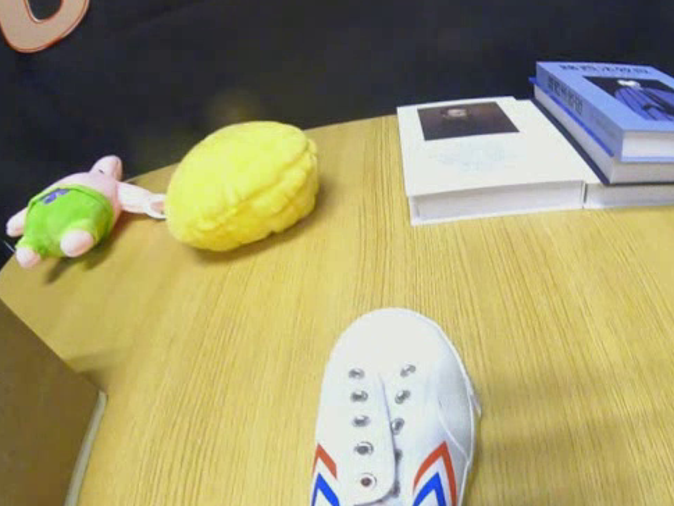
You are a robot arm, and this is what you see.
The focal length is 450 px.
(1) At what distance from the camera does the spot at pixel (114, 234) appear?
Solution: 60.2 cm.
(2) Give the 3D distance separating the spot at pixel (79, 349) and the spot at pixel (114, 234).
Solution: 23.7 cm.
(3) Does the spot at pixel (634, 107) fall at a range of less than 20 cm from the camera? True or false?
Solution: False.
